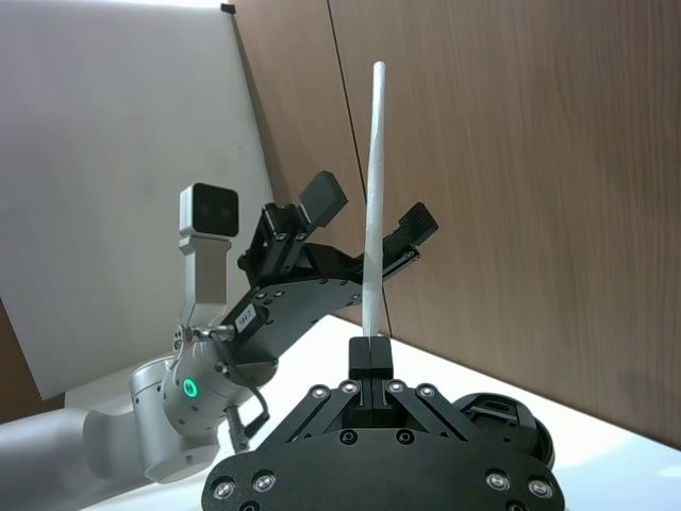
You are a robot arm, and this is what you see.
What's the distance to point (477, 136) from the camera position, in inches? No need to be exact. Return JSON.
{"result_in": 17}
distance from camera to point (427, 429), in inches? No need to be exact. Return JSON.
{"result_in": 5}
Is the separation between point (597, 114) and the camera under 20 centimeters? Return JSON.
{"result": false}
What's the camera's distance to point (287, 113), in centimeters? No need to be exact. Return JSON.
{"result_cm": 79}
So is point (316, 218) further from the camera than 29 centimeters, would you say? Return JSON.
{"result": false}
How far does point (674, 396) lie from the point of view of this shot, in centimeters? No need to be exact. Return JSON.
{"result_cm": 36}
